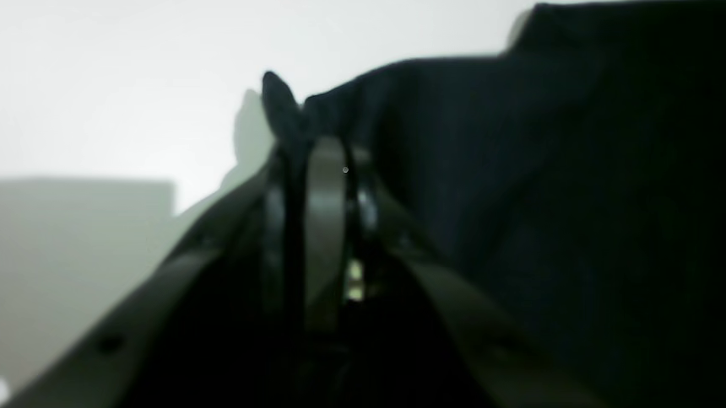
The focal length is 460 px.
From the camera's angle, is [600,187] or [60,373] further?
[600,187]

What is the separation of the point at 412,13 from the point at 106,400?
0.459 ft

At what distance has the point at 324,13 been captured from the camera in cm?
14.3

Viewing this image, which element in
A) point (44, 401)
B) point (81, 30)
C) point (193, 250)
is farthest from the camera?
point (81, 30)

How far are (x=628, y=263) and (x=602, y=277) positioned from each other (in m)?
0.011

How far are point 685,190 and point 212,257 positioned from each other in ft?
0.538

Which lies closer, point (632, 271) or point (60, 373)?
point (60, 373)

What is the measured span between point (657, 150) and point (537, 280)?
65 millimetres

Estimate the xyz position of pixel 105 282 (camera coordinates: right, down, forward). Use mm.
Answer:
(-73, 22, 123)

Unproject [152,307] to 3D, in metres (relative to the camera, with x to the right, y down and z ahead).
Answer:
(-0.031, 0.015, 0.065)

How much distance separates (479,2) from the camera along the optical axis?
0.160m

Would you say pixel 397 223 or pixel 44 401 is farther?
pixel 397 223

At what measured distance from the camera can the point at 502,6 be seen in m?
0.162

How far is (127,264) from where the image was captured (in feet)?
0.409

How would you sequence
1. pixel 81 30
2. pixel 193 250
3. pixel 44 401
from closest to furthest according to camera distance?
pixel 44 401
pixel 193 250
pixel 81 30

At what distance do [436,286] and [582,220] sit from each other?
98 millimetres

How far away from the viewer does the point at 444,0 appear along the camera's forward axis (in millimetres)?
156

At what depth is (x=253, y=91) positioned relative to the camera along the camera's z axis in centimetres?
13.6

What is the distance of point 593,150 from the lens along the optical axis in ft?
0.523

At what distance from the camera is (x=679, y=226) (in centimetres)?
16.7

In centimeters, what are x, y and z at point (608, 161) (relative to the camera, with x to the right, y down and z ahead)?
(8.1, -1.4, 16.1)

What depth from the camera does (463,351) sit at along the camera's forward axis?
65 mm

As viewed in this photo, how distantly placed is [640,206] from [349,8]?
11.7cm
